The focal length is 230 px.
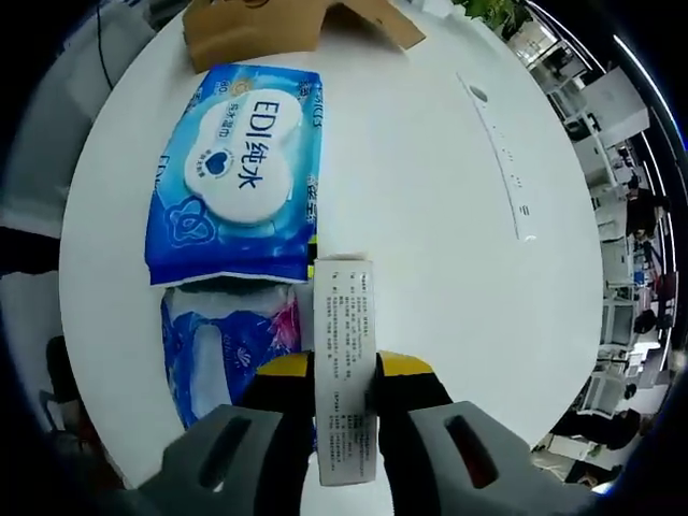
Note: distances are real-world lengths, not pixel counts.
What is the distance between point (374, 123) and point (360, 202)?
90mm

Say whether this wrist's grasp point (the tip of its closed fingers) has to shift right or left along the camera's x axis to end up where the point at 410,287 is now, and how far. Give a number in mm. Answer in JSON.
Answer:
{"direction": "right", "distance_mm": 42}

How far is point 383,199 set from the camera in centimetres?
18.4

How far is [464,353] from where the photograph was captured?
7.20 inches

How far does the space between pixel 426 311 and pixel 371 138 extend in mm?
163

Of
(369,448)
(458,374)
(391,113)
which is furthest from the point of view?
(391,113)

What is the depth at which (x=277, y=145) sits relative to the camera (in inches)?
5.05

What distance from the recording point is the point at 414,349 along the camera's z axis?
172mm

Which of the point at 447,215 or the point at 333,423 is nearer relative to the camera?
the point at 333,423

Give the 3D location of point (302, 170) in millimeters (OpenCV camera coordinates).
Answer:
(-26, -51, 130)

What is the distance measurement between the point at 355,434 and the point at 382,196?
0.170 m

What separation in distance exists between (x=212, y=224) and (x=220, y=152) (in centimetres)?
4.8

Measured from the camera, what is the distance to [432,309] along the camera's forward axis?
0.181m

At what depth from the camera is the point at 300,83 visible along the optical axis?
14.3cm

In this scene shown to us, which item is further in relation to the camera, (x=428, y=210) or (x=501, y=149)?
(x=501, y=149)

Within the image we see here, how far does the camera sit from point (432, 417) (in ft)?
0.177

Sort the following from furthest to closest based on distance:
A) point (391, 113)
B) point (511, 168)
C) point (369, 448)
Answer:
1. point (511, 168)
2. point (391, 113)
3. point (369, 448)

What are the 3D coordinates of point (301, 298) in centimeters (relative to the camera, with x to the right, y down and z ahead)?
(-3.1, 3.2, 15.9)

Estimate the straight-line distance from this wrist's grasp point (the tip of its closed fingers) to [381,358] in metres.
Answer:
0.035

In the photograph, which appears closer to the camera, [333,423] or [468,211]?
[333,423]

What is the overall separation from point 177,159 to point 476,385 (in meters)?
0.330

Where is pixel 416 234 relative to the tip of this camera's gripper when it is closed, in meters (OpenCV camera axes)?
(0.050, -0.072, 0.059)

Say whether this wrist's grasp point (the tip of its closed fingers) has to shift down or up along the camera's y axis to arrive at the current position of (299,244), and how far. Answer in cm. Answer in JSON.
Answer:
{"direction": "up", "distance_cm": 6.1}

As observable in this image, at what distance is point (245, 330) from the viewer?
0.104 m

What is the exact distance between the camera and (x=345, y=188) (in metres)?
0.178

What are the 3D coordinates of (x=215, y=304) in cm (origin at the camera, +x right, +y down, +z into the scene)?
(-6.7, 2.6, 10.2)

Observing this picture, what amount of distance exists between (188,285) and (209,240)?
2.8 cm
